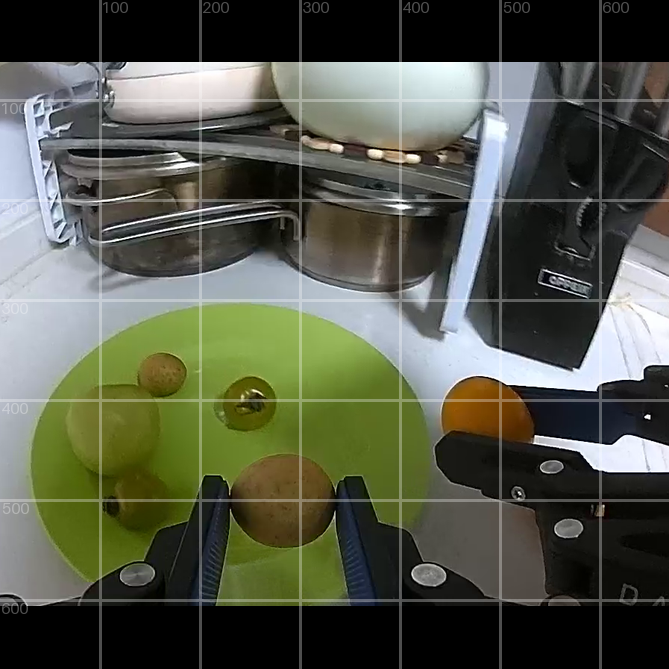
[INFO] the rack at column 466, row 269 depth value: 11.6 inches
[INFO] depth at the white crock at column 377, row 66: 9.6 inches
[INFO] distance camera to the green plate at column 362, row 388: 10.9 inches
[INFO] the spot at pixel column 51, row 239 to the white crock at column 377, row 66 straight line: 13.8 inches
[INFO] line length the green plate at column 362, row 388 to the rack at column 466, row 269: 4.2 inches
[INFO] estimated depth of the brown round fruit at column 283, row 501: 4.3 inches
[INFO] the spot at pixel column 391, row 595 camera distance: 2.8 inches
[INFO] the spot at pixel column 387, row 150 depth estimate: 11.4 inches
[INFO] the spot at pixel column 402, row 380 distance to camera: 10.9 inches
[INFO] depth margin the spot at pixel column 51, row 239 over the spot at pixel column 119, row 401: 7.5 inches
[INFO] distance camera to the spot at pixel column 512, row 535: 8.6 inches
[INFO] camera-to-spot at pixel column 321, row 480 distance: 4.6 inches
